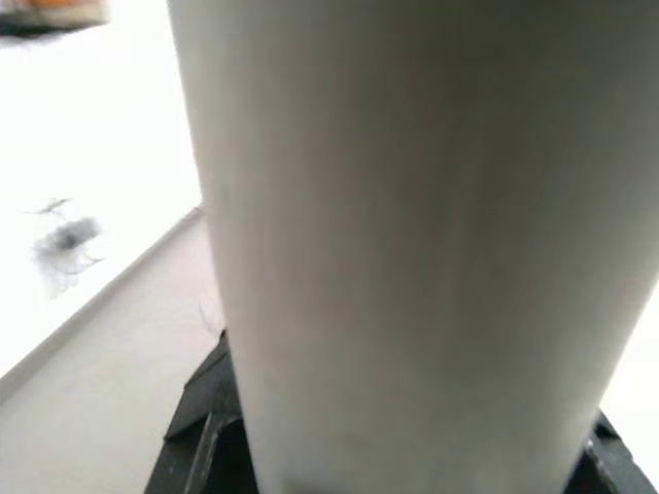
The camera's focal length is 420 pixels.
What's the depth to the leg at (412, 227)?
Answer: That's 0.042 m.
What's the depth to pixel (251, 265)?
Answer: That's 0.053 m.
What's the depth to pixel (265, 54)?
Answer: That's 0.041 m.
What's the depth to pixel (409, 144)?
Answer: That's 0.040 m.
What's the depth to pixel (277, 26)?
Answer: That's 0.040 m.
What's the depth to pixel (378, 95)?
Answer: That's 0.039 m.
